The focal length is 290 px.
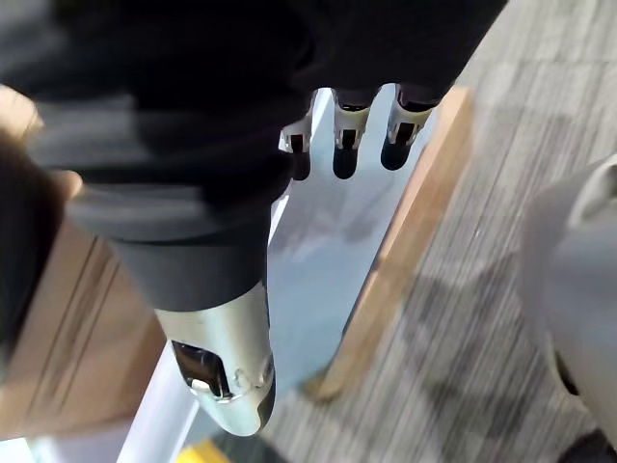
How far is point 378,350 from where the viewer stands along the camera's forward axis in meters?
0.574

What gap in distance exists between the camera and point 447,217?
0.564 m

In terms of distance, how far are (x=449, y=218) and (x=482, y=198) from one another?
0.212 ft

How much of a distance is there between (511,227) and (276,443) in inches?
25.10

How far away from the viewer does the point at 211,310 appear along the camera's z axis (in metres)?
0.060

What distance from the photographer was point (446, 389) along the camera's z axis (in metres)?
0.507

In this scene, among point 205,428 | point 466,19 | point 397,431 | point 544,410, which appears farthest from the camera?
point 397,431

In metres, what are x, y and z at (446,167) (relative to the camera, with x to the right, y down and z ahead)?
(0.229, -0.120, 0.469)

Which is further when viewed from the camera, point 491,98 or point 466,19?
point 491,98

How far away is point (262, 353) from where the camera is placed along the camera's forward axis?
0.074 m

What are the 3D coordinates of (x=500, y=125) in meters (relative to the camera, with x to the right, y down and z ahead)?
(0.372, -0.220, 0.554)

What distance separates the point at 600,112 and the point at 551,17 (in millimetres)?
222

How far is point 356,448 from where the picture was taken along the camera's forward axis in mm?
556

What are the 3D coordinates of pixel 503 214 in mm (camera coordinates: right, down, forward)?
(355, -49, 521)

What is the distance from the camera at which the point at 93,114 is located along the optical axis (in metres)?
0.040

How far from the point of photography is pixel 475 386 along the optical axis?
0.488 metres

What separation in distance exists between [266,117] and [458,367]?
0.582m

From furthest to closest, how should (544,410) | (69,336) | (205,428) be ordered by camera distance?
(544,410) > (69,336) > (205,428)

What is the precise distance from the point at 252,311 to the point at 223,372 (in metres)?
0.016

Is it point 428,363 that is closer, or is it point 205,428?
point 205,428

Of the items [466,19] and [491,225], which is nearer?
[466,19]

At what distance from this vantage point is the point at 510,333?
48.2 cm

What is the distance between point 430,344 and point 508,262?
195 mm
